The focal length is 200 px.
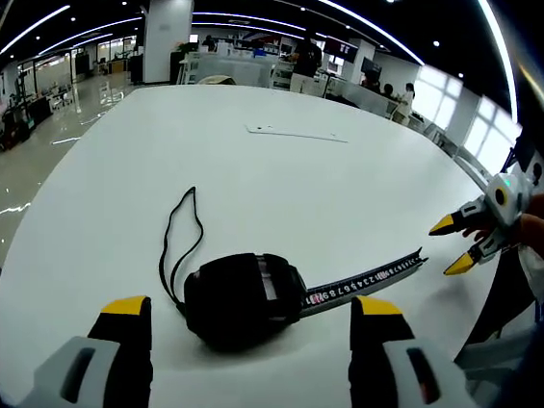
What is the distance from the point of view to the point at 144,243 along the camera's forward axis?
190mm

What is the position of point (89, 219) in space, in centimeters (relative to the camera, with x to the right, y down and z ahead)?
(-24.0, 2.0, 18.6)

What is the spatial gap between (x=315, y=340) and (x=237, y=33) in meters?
6.474

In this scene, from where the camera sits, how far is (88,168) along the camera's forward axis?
25.0 cm

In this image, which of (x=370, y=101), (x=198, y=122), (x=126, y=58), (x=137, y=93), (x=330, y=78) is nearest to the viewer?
(x=198, y=122)

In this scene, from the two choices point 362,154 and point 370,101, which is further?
point 370,101

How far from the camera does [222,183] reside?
0.963ft

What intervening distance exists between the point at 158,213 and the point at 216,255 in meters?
0.097

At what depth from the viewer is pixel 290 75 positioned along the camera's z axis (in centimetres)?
261.3

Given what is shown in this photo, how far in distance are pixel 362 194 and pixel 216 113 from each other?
43.3 cm

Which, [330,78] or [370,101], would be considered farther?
[330,78]

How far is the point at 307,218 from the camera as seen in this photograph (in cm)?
27.6

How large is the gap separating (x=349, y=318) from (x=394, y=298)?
0.251ft

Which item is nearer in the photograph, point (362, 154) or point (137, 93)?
point (362, 154)

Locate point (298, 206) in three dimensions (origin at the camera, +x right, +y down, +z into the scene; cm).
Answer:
(3.9, 0.3, 29.1)

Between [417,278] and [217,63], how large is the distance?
1.314 meters

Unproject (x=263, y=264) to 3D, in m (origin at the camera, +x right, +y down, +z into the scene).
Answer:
(-0.005, 0.037, 0.121)

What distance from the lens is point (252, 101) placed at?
66.1 centimetres

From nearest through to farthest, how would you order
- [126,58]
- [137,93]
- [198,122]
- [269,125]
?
[198,122] < [269,125] < [137,93] < [126,58]

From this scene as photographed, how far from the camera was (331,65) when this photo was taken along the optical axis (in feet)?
9.239

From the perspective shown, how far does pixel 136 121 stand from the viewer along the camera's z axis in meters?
0.410

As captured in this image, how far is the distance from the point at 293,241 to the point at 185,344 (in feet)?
0.547

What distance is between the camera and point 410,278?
230 millimetres
